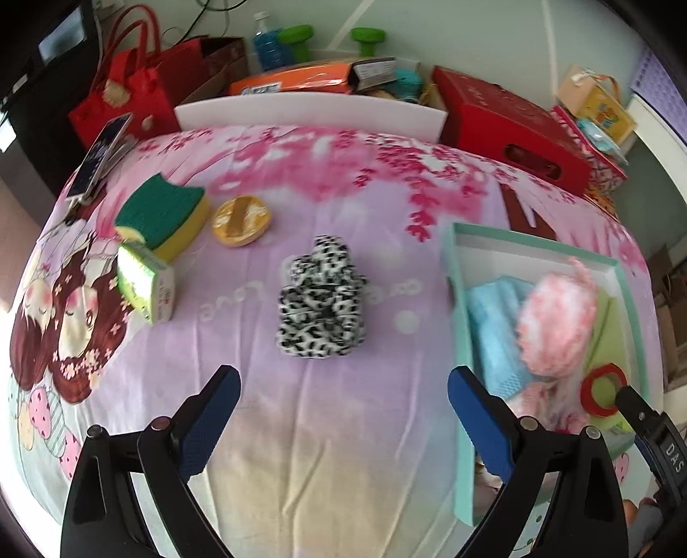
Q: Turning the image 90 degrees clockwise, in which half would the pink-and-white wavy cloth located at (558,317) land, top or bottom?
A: Bottom.
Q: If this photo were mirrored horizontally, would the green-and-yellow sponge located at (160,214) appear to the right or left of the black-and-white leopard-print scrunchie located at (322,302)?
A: Right.
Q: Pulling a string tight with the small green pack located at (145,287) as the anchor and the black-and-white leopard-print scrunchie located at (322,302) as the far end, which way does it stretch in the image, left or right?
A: Right.
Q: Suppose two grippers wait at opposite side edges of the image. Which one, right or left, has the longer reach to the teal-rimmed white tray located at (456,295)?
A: Left.
